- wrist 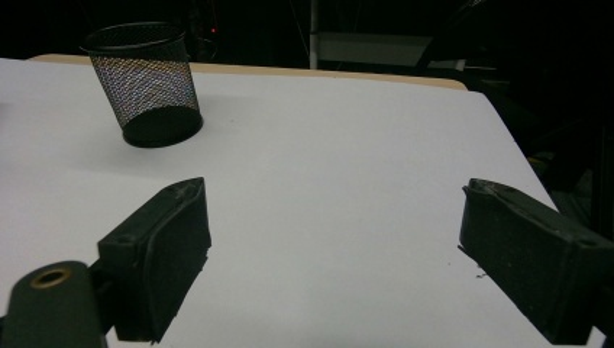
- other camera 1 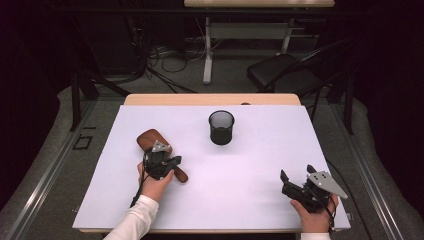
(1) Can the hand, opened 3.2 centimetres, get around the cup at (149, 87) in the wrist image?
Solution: no
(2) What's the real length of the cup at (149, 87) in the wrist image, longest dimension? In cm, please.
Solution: 12.7 centimetres
